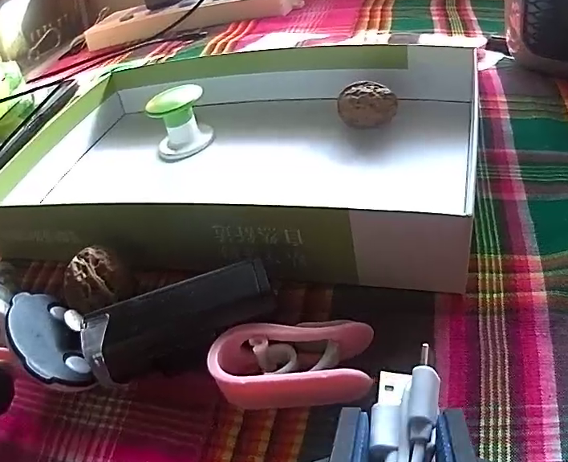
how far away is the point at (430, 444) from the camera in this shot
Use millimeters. 106 mm, roughly.
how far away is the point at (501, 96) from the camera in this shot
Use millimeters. 265 mm, roughly.
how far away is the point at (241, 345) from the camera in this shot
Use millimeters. 148 mm, roughly.
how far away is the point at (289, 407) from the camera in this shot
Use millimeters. 145 mm, roughly.
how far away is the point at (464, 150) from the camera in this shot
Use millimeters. 224 mm, roughly.
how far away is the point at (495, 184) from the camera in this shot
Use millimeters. 205 mm, roughly.
